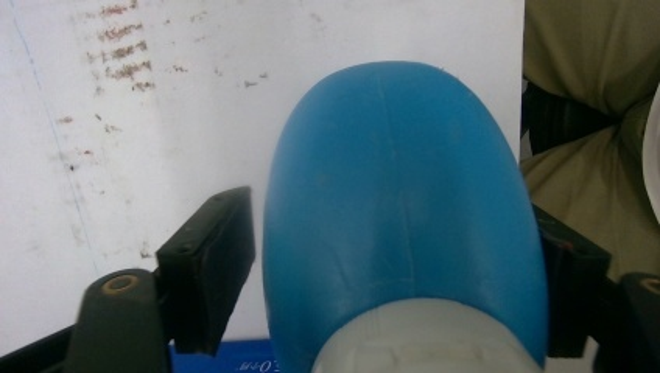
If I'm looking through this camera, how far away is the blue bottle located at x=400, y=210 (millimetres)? The blue bottle located at x=400, y=210 sits about 70 millimetres away.
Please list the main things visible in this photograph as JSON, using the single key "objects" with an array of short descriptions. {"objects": ["blue rounded object with a whitish part", "black gripper jaws", "white surface with dark and reddish marks", "khaki fabric", "blue item with white lettering, partly in view"]}
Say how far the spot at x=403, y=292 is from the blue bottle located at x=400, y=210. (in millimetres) About 17 millimetres.
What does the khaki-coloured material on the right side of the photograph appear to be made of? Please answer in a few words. Woven fabric
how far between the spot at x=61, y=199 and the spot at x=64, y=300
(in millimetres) Around 81 millimetres, point to point.
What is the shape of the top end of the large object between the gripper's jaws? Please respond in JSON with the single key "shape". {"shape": "rounded"}
